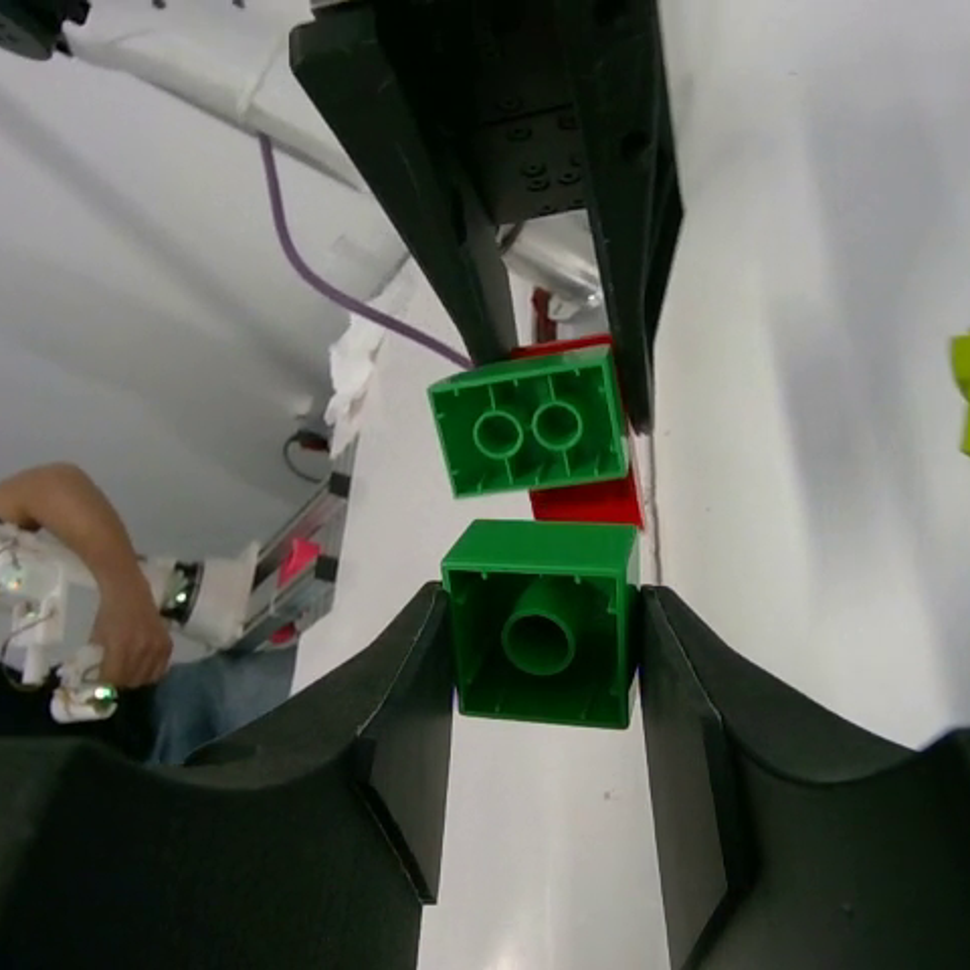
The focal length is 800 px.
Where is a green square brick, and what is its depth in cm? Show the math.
Position in the image: (540, 591)
Edges: (536, 719), (542, 521)
Size in pixels = sqrt((542 - 536)^2 + (719 - 521)^2) = 198 px
Physical size: about 3.6 cm
Depth = focal length * physical size / size in pixels = 800 * 3.6 / 198 = 14.5 cm
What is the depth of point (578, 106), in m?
0.187
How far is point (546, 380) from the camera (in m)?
0.206
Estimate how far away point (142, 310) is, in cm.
123.7
